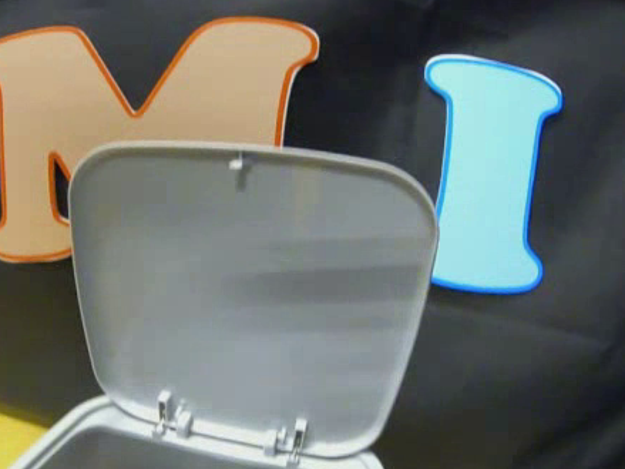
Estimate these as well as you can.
- does the camera sit more than 0.1 m from the surface at (174, 247)
- Yes.
- Any idea how far the surface at (504, 248) is from the surface at (219, 451)?
- Straight line: 0.368 m.
- Distance of the surface at (373, 156) relative to the surface at (174, 247)?
- Close to 0.290 m.
- Depth of the surface at (282, 308) from the viewer?
- Looks like 0.227 m.
- Tell me whether the surface at (219, 451) is closer to the camera than the surface at (504, 248).
- Yes.
